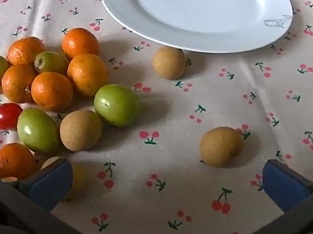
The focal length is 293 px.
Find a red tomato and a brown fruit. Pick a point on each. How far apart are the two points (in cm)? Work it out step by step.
Red tomato: pixel (6, 116), depth ≈ 19.4 cm
Brown fruit: pixel (80, 130), depth ≈ 18.5 cm
Gap in the image plane ≈ 6.4 cm
Depth gap = 19.4 − 18.5 = 0.9 cm
Total distance = √(gap in the image plane² + depth gap²) = √(6.4² + 0.9²) = 6.5 cm
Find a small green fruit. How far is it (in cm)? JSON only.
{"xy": [50, 62], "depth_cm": 21.5}
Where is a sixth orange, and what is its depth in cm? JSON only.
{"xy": [14, 161], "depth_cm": 16.4}
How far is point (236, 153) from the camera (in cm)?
18.5
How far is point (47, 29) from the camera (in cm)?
27.1
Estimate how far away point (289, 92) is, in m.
0.237
